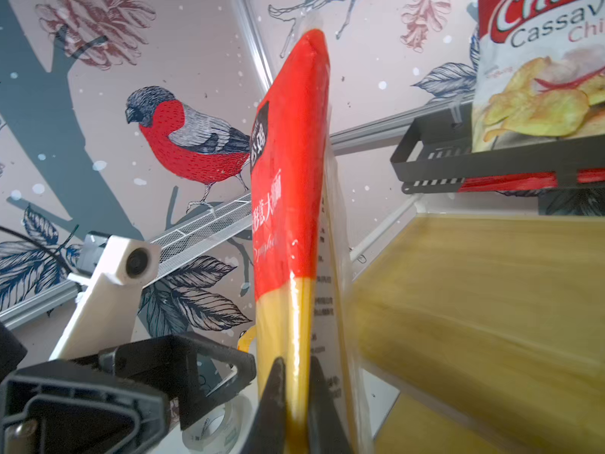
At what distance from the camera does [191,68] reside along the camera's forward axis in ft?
2.005

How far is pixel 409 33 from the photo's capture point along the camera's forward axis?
461mm

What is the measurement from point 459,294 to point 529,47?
0.312 metres

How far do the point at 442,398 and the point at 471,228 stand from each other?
0.558ft

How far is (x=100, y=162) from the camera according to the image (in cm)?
51.5

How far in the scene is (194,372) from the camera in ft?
0.678

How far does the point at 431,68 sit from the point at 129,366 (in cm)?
57.9

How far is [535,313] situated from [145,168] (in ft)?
2.182

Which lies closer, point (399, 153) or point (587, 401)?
point (587, 401)

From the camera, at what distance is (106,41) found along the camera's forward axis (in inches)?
19.99

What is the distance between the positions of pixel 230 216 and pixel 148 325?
0.303 metres

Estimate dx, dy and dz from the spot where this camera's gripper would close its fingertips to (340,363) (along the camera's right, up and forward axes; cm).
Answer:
(1.6, 0.6, -0.9)

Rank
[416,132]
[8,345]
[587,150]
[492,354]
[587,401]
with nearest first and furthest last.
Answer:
[587,401] < [492,354] < [8,345] < [587,150] < [416,132]

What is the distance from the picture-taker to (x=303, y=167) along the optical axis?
91 millimetres

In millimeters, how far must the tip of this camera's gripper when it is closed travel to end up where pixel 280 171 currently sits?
70

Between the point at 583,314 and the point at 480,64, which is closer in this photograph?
the point at 583,314

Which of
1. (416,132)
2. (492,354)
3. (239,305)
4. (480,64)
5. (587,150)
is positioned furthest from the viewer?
(239,305)

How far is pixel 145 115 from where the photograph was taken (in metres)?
0.559

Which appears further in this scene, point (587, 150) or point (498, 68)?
point (498, 68)

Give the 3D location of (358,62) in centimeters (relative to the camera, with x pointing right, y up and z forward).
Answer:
(11.9, 32.9, 54.5)

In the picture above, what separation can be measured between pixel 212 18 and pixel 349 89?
393 mm

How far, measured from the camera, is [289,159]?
0.096 m

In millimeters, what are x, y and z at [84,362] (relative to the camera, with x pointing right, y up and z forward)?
(-147, -85, 169)

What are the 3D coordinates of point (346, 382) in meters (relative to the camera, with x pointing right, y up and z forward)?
(0.014, -0.049, 0.086)

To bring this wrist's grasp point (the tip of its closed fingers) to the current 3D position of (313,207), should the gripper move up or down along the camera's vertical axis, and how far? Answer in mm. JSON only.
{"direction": "up", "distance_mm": 55}

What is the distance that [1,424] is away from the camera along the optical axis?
4.24 inches

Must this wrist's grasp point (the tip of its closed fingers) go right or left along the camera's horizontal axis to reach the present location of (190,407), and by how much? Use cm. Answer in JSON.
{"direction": "left", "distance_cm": 8.4}
